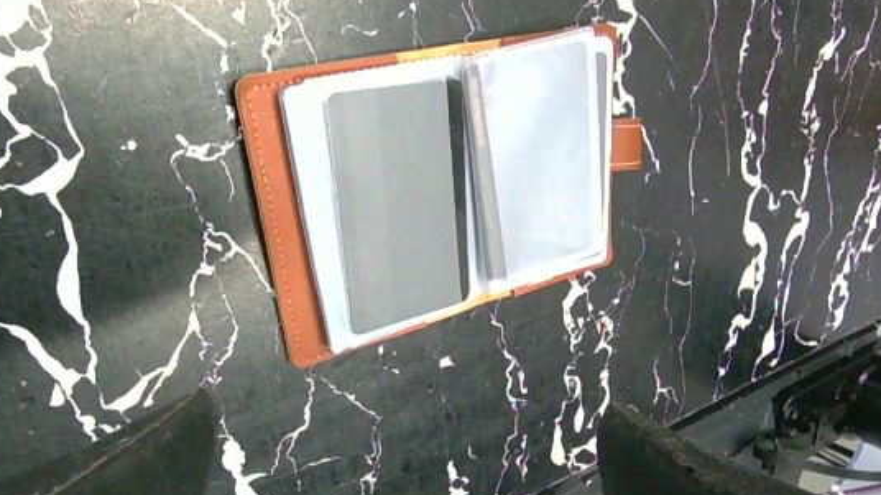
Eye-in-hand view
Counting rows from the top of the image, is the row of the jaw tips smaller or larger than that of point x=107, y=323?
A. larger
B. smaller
A. larger
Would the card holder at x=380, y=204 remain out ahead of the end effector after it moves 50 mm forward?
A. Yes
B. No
A. Yes
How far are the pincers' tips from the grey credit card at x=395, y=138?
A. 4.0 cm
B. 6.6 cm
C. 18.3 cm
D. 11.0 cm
D. 11.0 cm
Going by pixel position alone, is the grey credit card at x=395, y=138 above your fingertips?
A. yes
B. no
A. yes
